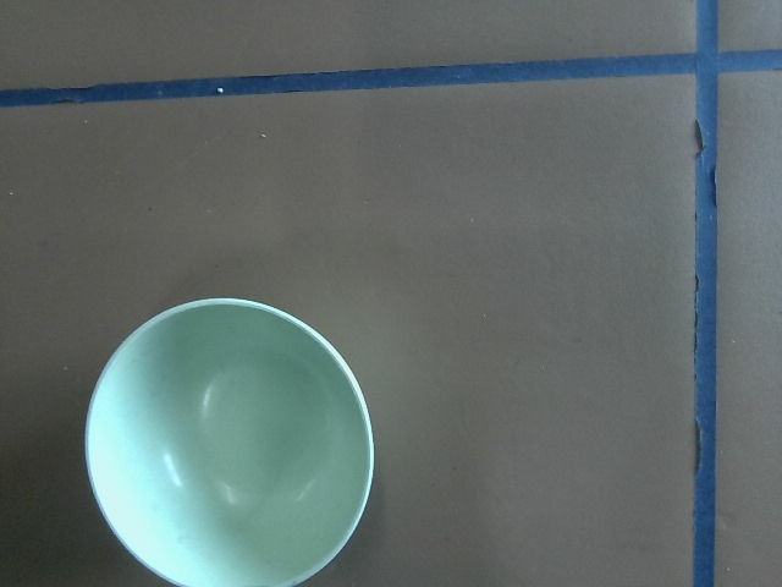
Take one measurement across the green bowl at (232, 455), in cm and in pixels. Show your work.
Actual size: about 13.5 cm
Opposite edges: (86, 442), (372, 442)
Size in the image = 372 - 86 = 286 px
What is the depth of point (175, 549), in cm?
27.4
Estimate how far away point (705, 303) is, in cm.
28.5
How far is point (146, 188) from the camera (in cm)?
31.6
